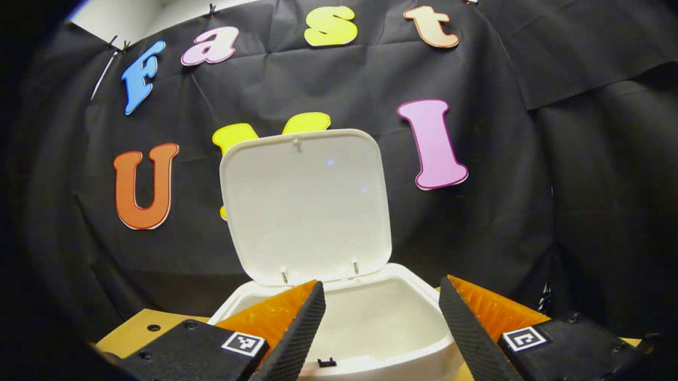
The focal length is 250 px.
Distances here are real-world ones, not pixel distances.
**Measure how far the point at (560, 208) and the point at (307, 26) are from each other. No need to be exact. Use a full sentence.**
In the real scene, the point at (560, 208) and the point at (307, 26) are separated by 1.14 meters, point to point.

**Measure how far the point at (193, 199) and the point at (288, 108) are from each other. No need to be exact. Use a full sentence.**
In the real scene, the point at (193, 199) and the point at (288, 108) are separated by 0.39 meters, point to point.

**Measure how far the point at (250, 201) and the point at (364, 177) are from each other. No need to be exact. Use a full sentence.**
In the real scene, the point at (250, 201) and the point at (364, 177) are separated by 0.13 meters, point to point.

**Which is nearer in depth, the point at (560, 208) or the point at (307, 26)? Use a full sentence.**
In the comparison between the point at (560, 208) and the point at (307, 26), the closer to the camera is the point at (560, 208).

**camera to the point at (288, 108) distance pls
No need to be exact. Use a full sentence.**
The point at (288, 108) has a depth from the camera of 0.65 meters.

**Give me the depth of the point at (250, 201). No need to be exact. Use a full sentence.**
Seen from the camera, the point at (250, 201) lies at a depth of 0.26 meters.

